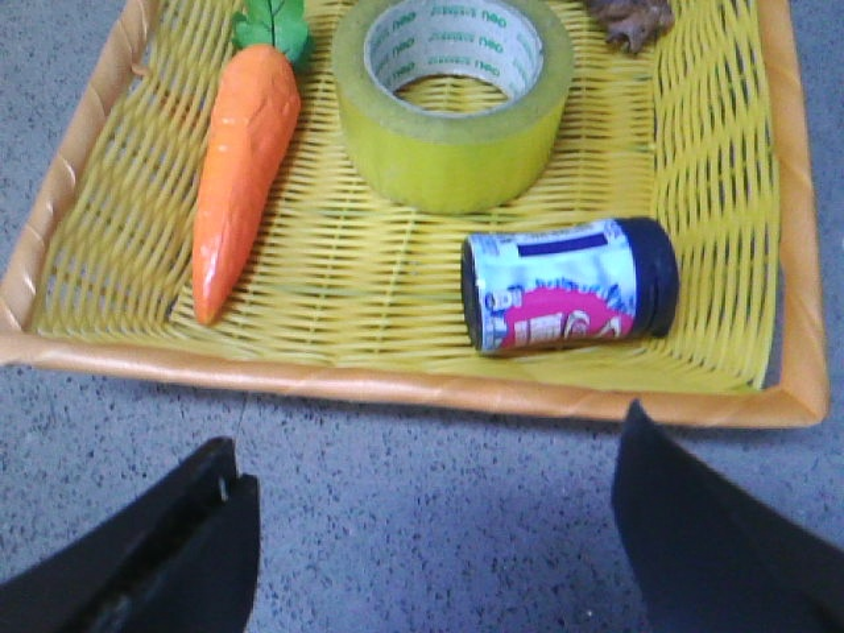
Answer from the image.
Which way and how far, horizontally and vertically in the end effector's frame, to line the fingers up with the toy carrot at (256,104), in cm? 8.1 cm left; 5.0 cm up
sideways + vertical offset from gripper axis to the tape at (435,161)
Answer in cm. 0.3 cm right; 2.9 cm up
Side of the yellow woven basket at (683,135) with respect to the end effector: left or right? right
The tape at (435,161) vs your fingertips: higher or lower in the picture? higher
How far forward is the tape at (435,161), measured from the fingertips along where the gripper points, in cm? about 18.8 cm
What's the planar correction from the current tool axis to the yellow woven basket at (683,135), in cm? 12.2 cm right; 3.6 cm up
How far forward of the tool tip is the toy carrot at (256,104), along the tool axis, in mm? about 224 mm
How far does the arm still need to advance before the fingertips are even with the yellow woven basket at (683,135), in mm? about 222 mm
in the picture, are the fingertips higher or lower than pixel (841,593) higher
